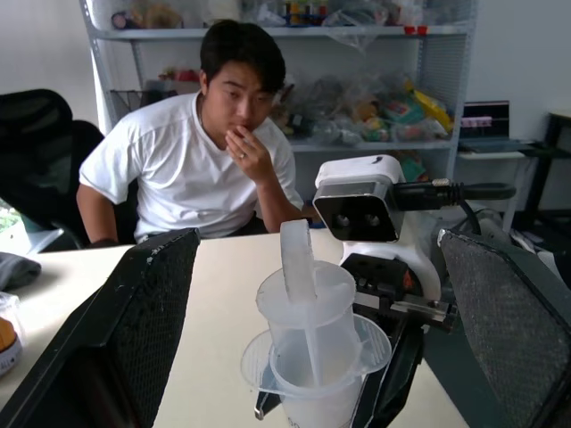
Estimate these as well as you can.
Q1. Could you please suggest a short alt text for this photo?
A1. A person in a white T-shirt sits at a table behind a robotic gripper and a translucent plastic item.

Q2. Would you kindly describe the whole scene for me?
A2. Two dark gripper fingers frame a pale table, where a translucent plastic item stands near a white device with a black cable. Someone in a white T-shirt sits behind the table with a hand raised to their mouth. Behind them are metal shelves filled with bagged items, and an open laptop is off to the right.

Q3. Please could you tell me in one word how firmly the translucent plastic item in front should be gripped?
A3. Gently

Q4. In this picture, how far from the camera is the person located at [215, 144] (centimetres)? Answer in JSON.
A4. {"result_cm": 88.7}

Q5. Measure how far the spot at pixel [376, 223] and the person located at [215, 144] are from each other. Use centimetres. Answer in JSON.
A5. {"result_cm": 74.8}

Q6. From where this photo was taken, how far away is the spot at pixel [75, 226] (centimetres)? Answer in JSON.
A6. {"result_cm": 96.3}

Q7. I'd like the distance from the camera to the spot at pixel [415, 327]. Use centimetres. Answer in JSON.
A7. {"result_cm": 17.7}

